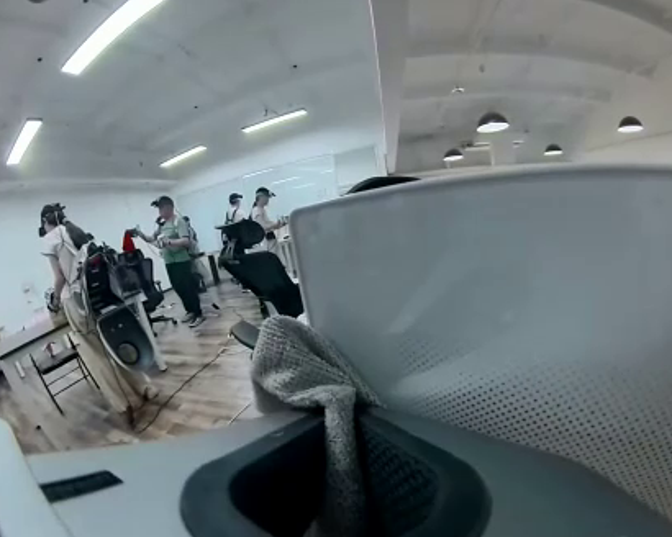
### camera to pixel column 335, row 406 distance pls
8.4 centimetres, roughly.

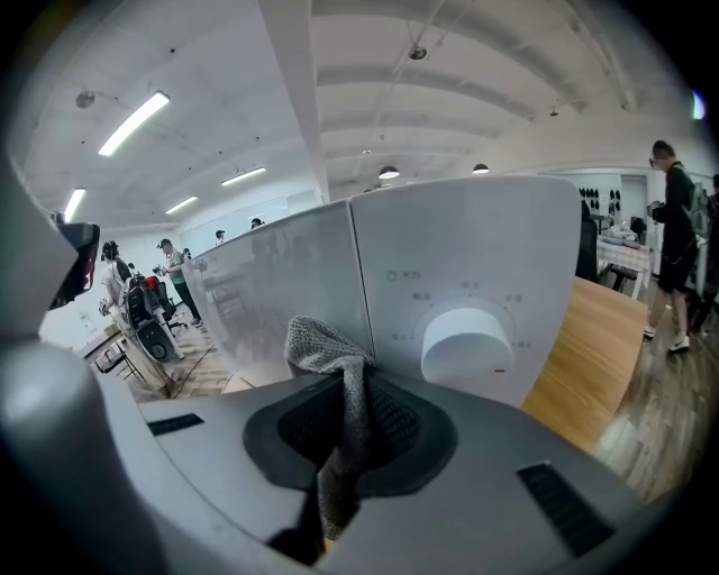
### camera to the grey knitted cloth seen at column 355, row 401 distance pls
7.8 centimetres, roughly.

